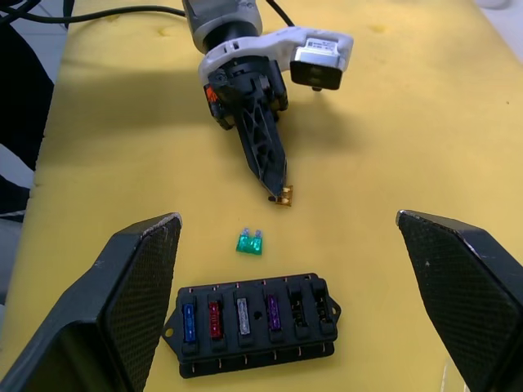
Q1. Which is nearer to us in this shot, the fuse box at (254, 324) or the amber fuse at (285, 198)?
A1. fuse box

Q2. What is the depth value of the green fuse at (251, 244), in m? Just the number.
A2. 0.228

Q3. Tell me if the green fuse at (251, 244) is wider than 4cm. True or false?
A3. false

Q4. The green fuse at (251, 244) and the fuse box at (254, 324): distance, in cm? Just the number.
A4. 6.1

